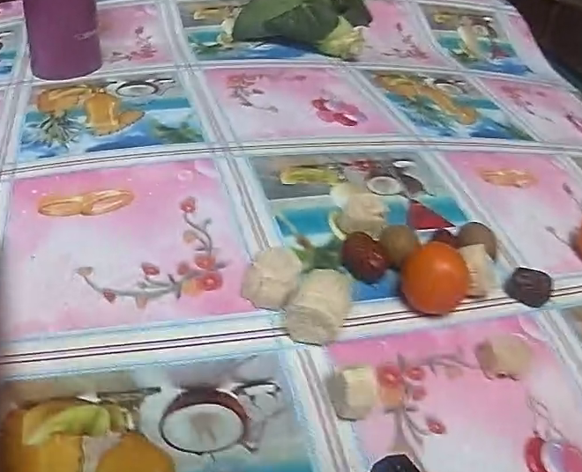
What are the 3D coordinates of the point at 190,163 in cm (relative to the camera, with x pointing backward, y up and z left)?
(-32.4, 4.4, 6.0)

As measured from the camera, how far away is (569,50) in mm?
1438

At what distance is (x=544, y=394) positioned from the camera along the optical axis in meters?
0.229

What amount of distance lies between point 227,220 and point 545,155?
28.8 cm

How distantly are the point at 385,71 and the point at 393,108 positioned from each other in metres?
0.086

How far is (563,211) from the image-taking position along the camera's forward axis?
356 millimetres

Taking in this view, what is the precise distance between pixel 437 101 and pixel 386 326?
0.281 meters

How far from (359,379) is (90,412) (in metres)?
0.103

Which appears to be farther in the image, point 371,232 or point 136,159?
point 136,159

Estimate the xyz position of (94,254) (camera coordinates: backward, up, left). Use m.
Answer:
(-0.256, -0.008, 0.096)

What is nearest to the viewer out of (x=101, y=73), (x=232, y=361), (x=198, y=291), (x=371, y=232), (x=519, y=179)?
(x=232, y=361)

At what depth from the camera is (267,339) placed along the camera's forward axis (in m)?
0.230

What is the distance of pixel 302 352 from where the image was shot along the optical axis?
227 millimetres

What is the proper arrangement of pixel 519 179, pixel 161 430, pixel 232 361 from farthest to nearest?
pixel 519 179, pixel 232 361, pixel 161 430

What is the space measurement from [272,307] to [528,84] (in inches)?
18.46

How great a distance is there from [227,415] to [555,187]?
0.312 m

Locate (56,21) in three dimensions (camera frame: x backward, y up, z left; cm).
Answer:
(-38.4, 17.8, 17.5)

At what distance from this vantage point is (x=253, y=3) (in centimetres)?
49.6

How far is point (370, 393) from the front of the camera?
0.201 metres

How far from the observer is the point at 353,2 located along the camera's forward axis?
49.5 centimetres

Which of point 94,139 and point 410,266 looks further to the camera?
point 94,139

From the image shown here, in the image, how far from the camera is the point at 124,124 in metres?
0.357

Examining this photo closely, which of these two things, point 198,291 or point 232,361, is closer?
point 232,361
